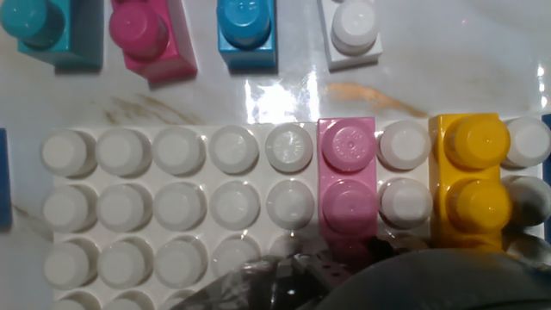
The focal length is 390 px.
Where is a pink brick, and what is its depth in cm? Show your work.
Pixel: (347, 142)
Edge pixels: (318, 191), (375, 190)
Apparent size = √((375 − 318)² + (191 − 190)²) = 57 px
Physical size ≈ 3.1 cm
Depth = focal length × physical size / apparent size = 390 × 3.1 / 57 = 21.2 cm
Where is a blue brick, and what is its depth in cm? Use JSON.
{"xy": [56, 26], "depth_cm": 21.6}
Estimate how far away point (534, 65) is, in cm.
24.6
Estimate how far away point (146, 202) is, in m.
0.22
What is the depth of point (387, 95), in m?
0.25
